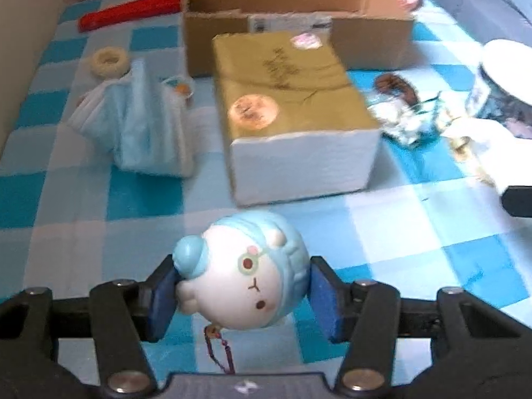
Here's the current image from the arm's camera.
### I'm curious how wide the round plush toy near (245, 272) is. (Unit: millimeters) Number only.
43

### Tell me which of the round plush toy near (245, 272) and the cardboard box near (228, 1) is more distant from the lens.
cardboard box

